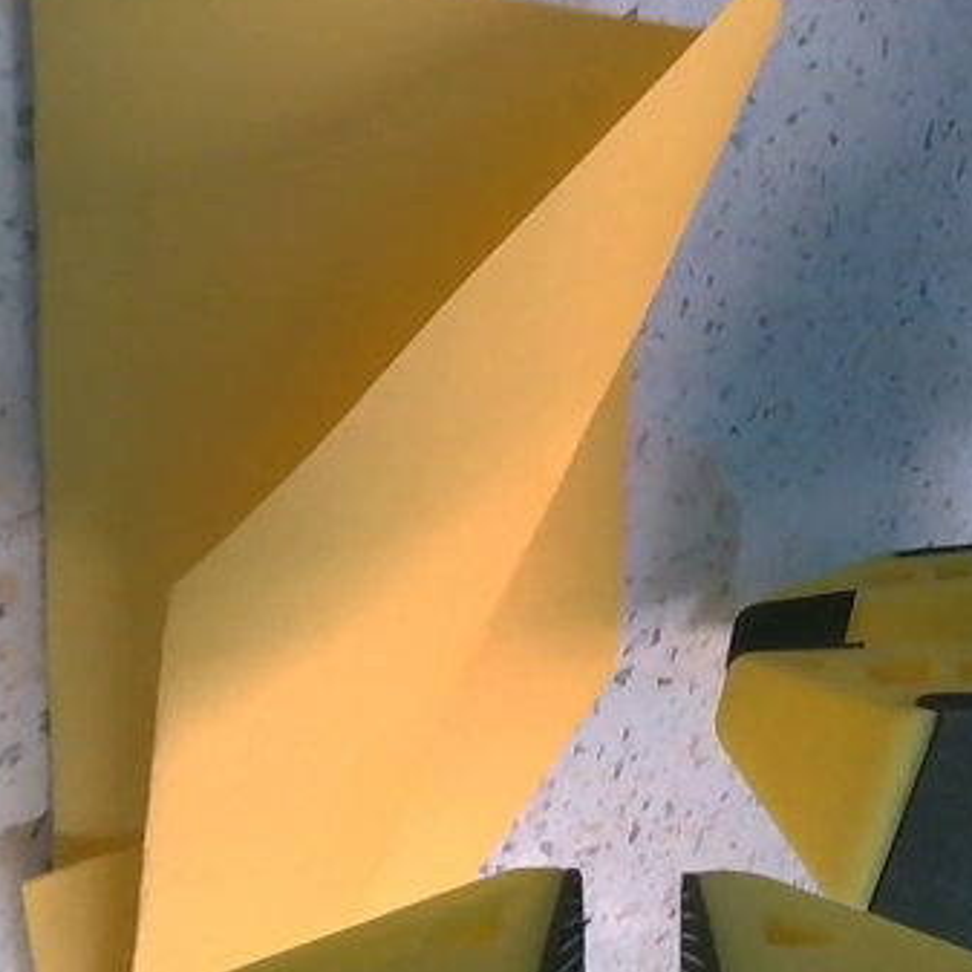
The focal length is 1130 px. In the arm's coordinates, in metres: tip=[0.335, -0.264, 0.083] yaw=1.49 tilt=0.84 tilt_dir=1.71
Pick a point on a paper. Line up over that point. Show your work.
Paper: pixel (364, 214)
Where the gripper would land: (261, 695)
Gap right in the image ≈ 0.027 m
Gap up in the image ≈ 0.053 m
Image right, in the arm's axes = (cos(yaw), sin(yaw)) = (cos(1.49), sin(1.49)) = (0.081, 0.997)
Image up, in the arm's axes = (-sin(yaw), cos(yaw)) = (-0.997, 0.081)
Move = gap right · image right + gap up · image up = 0.027 · (0.081, 0.997) + 0.053 · (-0.997, 0.081) = (-0.051, 0.031) m
Goal = tip + move = (0.335, -0.264) + (-0.051, 0.031) = (0.284, -0.233) m
Distance to move = √((-0.051)² + 0.031²) = 0.060 m
Lined up already (within 0.02 m)? 0.060 ≥ 0.02, so no
